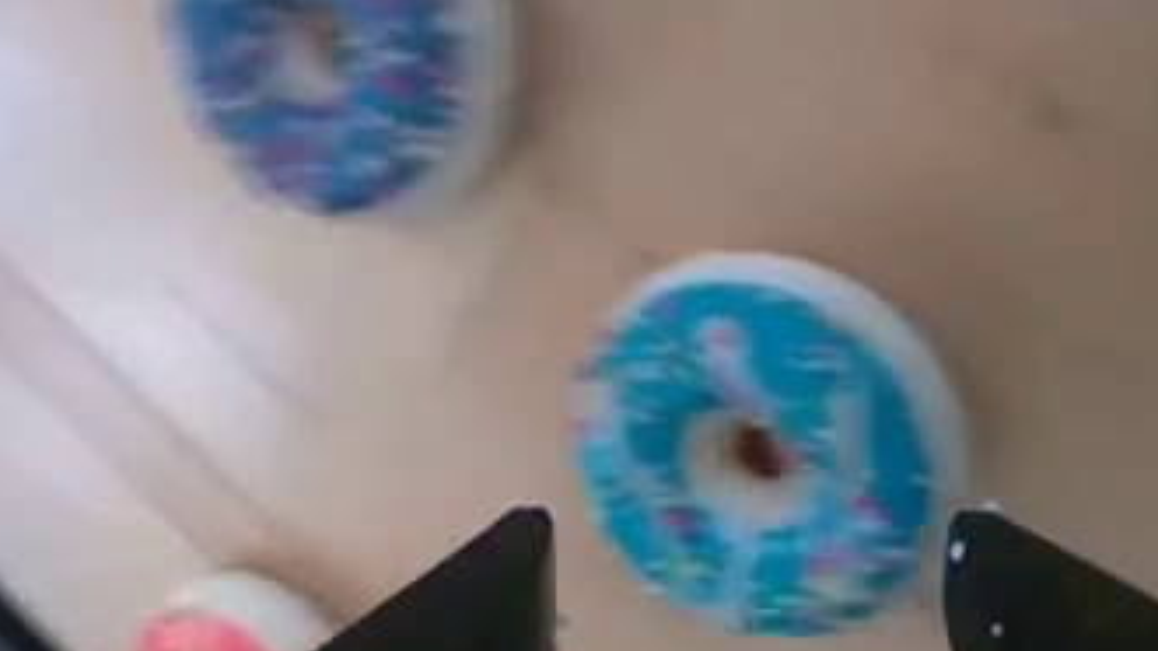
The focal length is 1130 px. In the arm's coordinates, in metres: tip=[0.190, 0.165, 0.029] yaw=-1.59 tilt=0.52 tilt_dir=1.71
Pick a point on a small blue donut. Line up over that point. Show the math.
Small blue donut: pixel (760, 442)
Spot straight below the gripper: (851, 472)
Error right in the image ≈ -0.013 m
Error up in the image ≈ 0.000 m
Image right, in the arm's axes = (cos(yaw), sin(yaw)) = (cos(-1.59), sin(-1.59)) = (-0.019, -1.000)
Image up, in the arm's axes = (-sin(yaw), cos(yaw)) = (1.000, -0.019)
Move = error right * image right + error up * image up = -0.013 * (-0.019, -1.000) + 0.000 * (1.000, -0.019) = (0.000, 0.013) m
New position = tip + move = (0.190, 0.165) + (0.000, 0.013) = (0.190, 0.178) m
Distance to move = sqrt(0.000^2 + 0.013^2) = 0.013 m
Lined up to begin with (within 0.02 m)? 0.013 < 0.02, so yes
